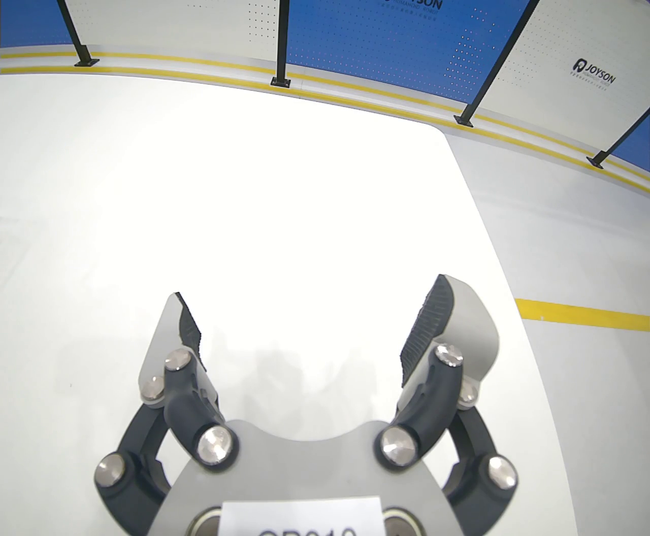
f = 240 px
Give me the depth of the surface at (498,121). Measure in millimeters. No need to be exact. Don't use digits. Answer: two thousand forty-one millimetres
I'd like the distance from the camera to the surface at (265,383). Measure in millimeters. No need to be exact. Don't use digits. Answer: one hundred eighty-three millimetres
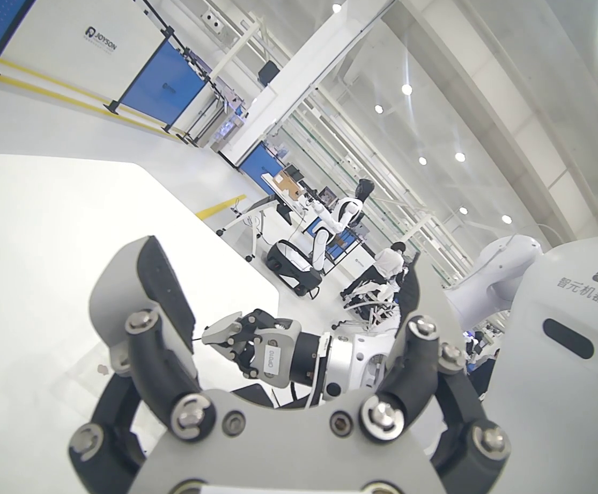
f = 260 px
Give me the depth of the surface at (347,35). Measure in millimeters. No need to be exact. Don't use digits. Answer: three thousand five hundred eighteen millimetres
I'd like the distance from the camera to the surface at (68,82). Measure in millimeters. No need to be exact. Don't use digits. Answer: two thousand one hundred fifty-two millimetres
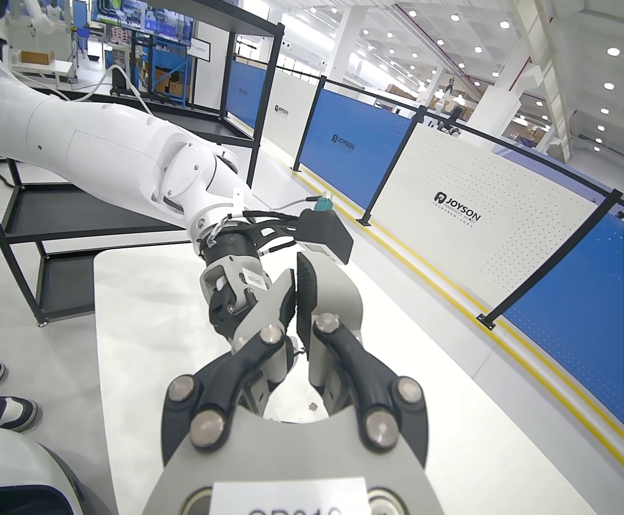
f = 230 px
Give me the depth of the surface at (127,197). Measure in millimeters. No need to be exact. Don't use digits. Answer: two hundred sixty-nine millimetres
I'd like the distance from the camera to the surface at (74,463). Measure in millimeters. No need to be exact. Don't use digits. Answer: five hundred eighteen millimetres
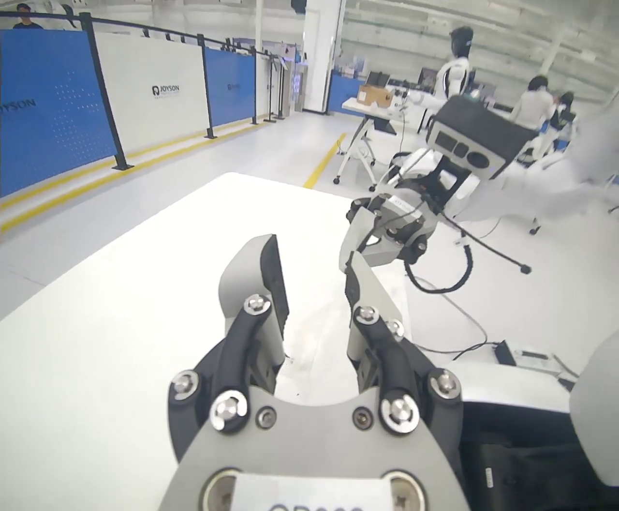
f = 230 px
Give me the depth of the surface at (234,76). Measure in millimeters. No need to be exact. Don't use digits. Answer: three thousand two hundred ninety-three millimetres
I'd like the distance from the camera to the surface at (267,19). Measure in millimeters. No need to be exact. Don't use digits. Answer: four thousand one hundred forty-five millimetres
